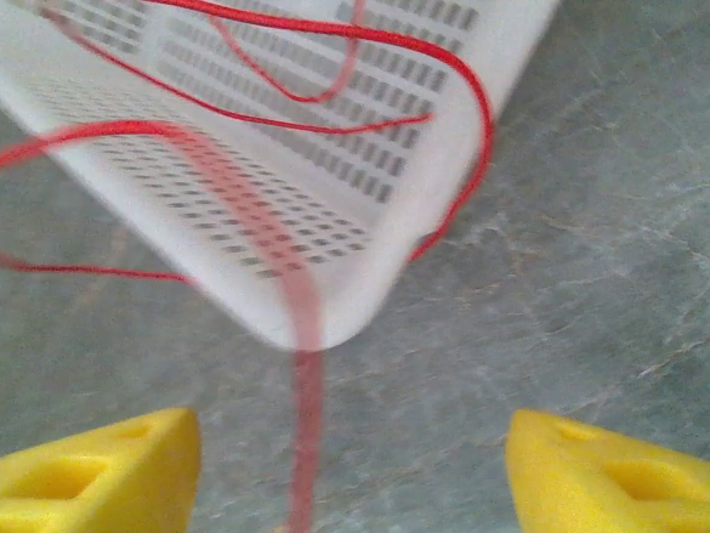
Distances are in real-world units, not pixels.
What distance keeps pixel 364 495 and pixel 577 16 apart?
0.268 m

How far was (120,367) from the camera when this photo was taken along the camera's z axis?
1.306 ft

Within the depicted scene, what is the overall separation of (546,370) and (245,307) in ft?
0.459

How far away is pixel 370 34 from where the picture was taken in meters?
0.250

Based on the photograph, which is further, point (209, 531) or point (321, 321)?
point (209, 531)

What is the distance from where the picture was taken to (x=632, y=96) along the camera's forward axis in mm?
198

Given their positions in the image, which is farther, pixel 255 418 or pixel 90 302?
pixel 90 302

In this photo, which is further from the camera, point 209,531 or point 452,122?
point 209,531

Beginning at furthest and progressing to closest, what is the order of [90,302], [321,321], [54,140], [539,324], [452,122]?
[90,302]
[54,140]
[539,324]
[321,321]
[452,122]

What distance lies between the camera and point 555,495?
7.5 centimetres

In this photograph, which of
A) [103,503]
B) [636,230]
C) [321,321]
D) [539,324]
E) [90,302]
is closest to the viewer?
[103,503]

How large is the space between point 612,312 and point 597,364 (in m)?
0.024

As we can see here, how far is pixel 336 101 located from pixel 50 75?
19.7cm

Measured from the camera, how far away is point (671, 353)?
19.3 cm

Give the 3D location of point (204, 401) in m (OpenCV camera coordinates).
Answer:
(-0.108, 0.097, 0.343)

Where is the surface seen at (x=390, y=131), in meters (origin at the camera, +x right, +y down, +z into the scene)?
(0.019, -0.073, 0.255)

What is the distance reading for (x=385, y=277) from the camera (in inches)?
5.66

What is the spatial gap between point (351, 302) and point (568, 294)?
4.58 inches

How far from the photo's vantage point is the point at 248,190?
251 millimetres

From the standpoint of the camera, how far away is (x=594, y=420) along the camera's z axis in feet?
0.685

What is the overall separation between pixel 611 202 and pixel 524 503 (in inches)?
6.21

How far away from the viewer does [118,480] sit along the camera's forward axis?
2.59 inches

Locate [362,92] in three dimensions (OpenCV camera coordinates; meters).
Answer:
(0.004, -0.097, 0.263)
